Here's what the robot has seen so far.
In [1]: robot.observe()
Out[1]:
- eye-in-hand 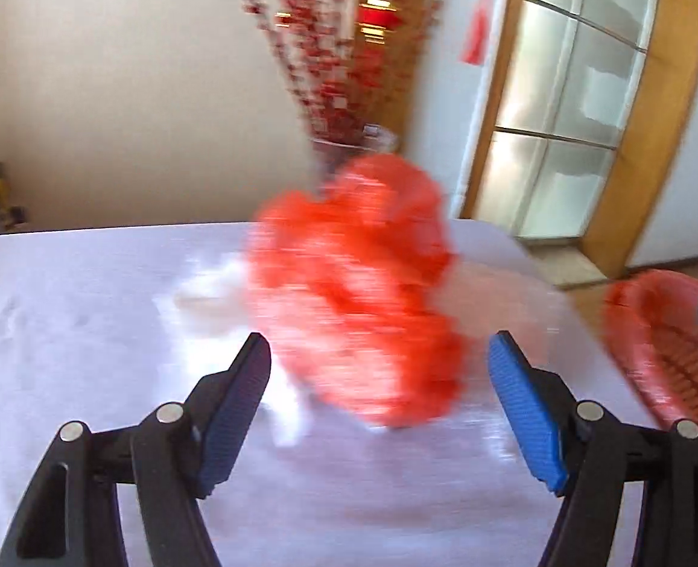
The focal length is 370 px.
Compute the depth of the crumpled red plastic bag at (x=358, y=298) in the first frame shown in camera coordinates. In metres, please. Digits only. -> 0.173
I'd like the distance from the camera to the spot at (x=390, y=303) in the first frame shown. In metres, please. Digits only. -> 0.172
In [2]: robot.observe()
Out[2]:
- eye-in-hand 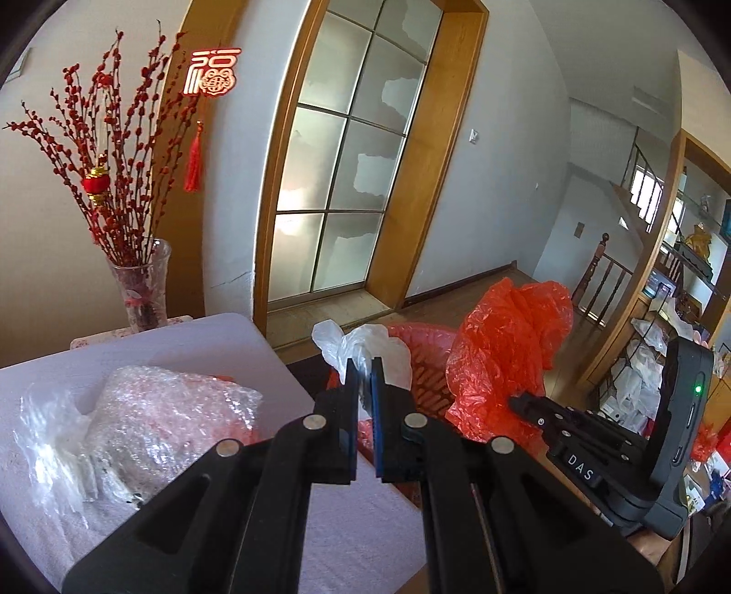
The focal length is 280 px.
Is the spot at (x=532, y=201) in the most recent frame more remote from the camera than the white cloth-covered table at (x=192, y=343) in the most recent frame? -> Yes.
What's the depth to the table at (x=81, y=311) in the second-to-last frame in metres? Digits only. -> 0.251
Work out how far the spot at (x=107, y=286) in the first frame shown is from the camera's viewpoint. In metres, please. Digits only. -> 0.277
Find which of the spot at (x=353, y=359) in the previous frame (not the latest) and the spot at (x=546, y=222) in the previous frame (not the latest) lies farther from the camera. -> spot at (x=546, y=222) in the previous frame (not the latest)
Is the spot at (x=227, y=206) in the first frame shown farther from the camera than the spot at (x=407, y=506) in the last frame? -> Yes.
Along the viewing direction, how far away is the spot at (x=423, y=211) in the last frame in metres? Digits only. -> 1.516
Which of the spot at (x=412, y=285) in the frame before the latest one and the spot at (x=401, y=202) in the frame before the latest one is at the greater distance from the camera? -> spot at (x=401, y=202) in the frame before the latest one
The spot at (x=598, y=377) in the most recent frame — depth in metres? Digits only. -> 1.397
